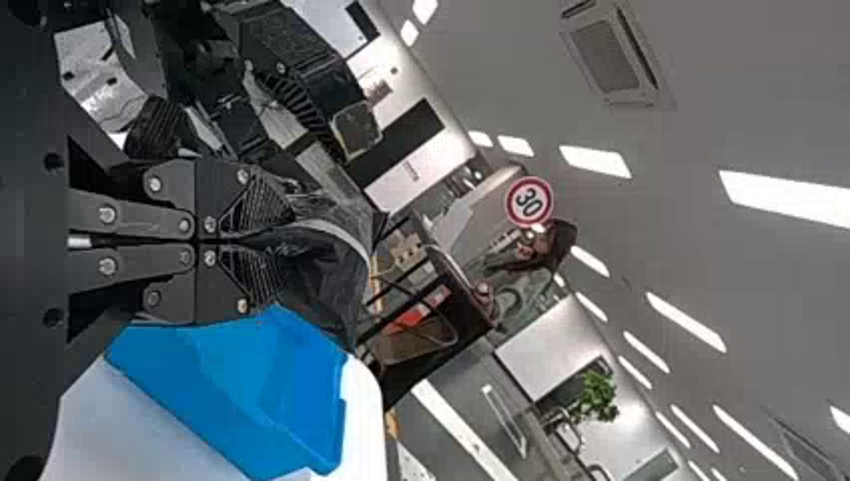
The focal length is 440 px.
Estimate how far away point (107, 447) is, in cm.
30.2
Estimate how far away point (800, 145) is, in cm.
222.5
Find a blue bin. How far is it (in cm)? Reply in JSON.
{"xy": [243, 375], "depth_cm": 48.5}
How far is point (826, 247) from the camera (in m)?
2.52
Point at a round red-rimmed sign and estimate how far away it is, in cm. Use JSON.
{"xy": [530, 199], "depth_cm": 381.0}
